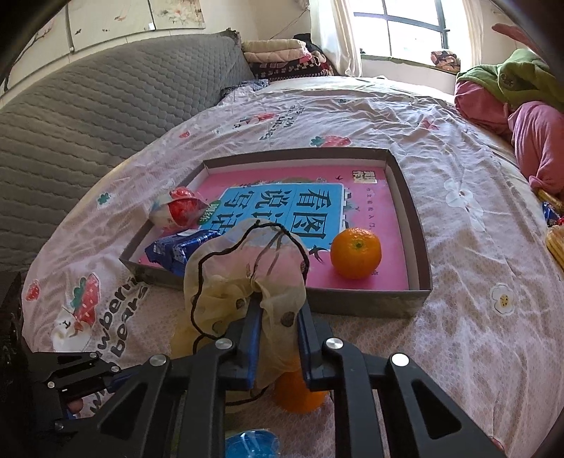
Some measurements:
Q: The blue wrapped snack pack at (176, 248) — depth?
a) 16.8 cm
b) 49.9 cm
c) 86.0 cm
d) 29.0 cm
A: a)
Q: the pink strawberry-print sheet at (441, 148) further from lens than the blue title panel at (282, 204)
a) No
b) Yes
A: b)
Q: depth check: the spot at (411, 200) vs the round orange tangerine at (356, 252), which is farther
a) the spot at (411, 200)
b) the round orange tangerine at (356, 252)
A: a)
